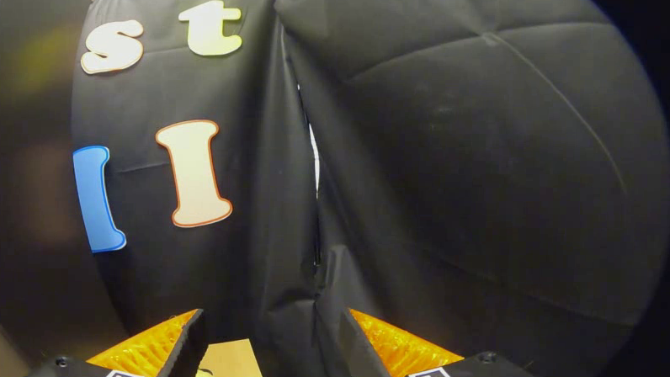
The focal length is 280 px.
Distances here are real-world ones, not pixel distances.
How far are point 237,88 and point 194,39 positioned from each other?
23.9 centimetres

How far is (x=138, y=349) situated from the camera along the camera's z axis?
0.239 ft

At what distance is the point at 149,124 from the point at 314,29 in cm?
51.3

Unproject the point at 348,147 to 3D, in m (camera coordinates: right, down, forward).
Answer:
(0.031, -0.101, 0.591)

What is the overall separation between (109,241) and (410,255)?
2.235 ft

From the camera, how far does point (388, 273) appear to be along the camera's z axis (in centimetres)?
54.5

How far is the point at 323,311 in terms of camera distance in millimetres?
736

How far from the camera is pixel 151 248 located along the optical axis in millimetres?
576

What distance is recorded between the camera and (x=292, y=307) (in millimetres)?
775

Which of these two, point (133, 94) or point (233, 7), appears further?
point (233, 7)

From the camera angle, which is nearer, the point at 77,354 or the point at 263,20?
the point at 77,354

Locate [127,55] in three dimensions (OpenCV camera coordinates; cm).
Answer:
(-54.6, -44.6, 50.5)

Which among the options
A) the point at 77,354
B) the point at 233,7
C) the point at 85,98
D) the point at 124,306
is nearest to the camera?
the point at 77,354

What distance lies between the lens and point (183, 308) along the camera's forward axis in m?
0.629

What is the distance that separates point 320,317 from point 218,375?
36.4cm

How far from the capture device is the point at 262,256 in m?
0.757

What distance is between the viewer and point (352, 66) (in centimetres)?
50.0

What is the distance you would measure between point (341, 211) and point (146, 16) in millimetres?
909

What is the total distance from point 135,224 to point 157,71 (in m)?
0.491

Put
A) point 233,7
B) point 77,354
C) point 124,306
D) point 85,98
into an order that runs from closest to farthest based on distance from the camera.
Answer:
1. point 77,354
2. point 85,98
3. point 124,306
4. point 233,7

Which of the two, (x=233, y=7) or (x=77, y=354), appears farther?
(x=233, y=7)

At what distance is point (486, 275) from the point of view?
1.112 ft

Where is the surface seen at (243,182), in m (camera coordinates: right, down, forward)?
(-0.256, -0.022, 0.731)
